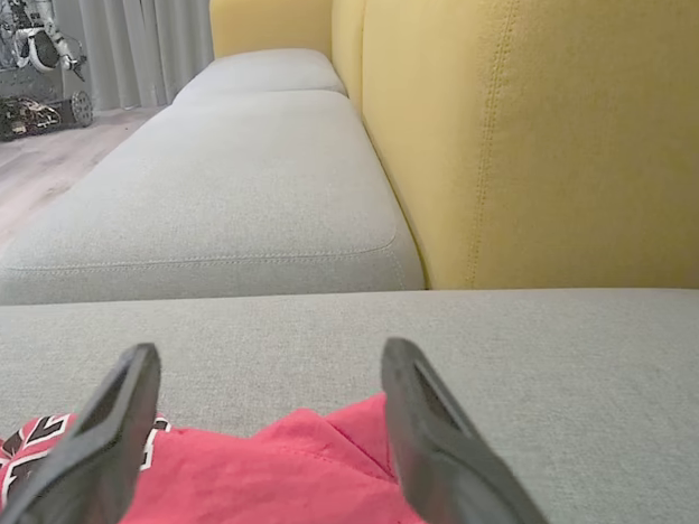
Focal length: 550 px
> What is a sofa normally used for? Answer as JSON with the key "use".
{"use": "sitting or lounging on"}
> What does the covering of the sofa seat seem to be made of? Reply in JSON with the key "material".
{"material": "fabric"}
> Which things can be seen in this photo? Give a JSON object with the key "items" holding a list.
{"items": ["sofa", "red cloth", "gripper fingers", "curtain", "floor", "robotic equipment"]}
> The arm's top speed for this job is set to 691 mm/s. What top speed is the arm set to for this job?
The arm's top speed is set to 691 mm/s.
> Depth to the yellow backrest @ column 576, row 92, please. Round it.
~55 cm
